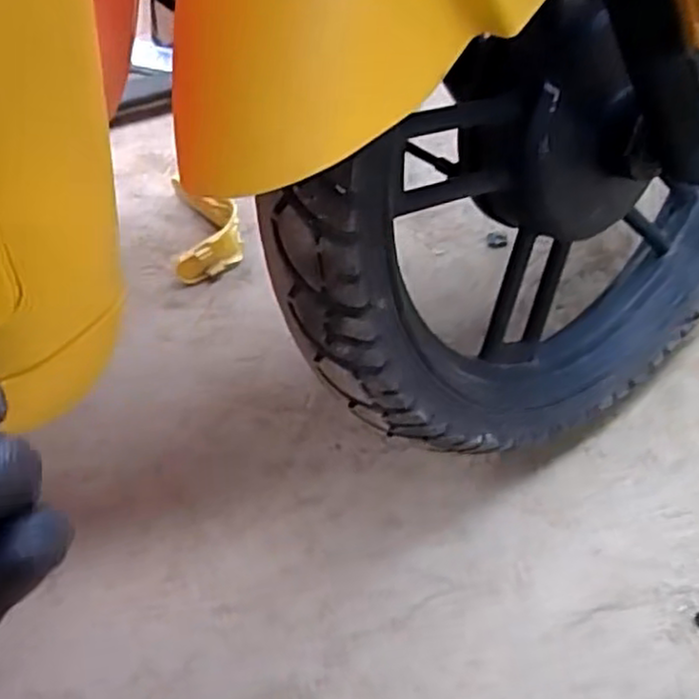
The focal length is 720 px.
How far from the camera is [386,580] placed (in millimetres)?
454

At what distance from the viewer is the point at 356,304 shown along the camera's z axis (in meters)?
0.302

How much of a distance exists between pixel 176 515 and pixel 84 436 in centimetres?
9.4

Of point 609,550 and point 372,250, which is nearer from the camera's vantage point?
point 372,250

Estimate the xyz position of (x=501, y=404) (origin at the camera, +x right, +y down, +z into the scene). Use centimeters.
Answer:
(8.7, 3.1, 41.2)

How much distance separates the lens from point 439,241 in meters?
0.591

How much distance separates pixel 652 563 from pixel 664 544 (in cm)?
1.6

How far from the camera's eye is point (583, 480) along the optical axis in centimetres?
48.3

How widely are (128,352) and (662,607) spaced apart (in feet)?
1.332

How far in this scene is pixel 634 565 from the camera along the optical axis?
454 millimetres

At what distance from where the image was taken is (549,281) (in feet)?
1.415

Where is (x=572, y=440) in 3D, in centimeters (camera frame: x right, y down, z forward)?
(15.3, 6.2, 49.3)

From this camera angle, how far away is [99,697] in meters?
0.429

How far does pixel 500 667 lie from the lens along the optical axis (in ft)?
1.406

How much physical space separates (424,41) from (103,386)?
0.378 m

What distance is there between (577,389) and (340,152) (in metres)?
0.265

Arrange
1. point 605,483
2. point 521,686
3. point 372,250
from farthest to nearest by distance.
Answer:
point 605,483 > point 521,686 > point 372,250

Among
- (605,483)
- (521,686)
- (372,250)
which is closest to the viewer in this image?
(372,250)

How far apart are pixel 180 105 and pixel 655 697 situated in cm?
40.6

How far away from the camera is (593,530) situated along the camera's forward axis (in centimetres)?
46.7

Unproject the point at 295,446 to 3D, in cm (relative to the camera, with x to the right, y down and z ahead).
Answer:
(-3.7, 6.7, 50.0)

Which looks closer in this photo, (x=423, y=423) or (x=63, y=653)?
(x=423, y=423)
